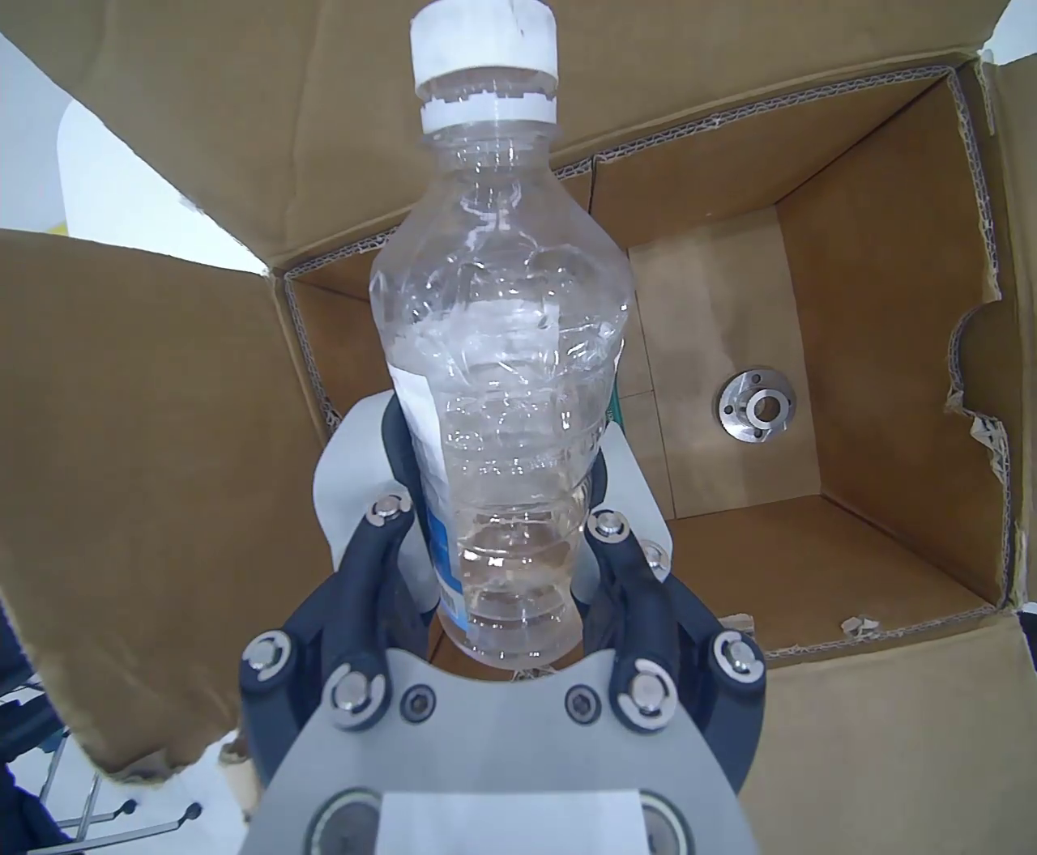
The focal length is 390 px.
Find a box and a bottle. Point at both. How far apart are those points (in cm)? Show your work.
Box: at (815, 185), depth ≈ 22.3 cm
Bottle: at (502, 295), depth ≈ 7.8 cm
Difference in the image plane ≈ 22.7 cm
Depth difference = 22.3 − 7.8 = 14.5 cm
Straight-line distance = √(difference in the image plane² + depth difference²) = √(22.7² + 14.5²) = 26.9 cm
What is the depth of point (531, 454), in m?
0.09
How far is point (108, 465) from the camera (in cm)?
10.4
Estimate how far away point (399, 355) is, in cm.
8.8
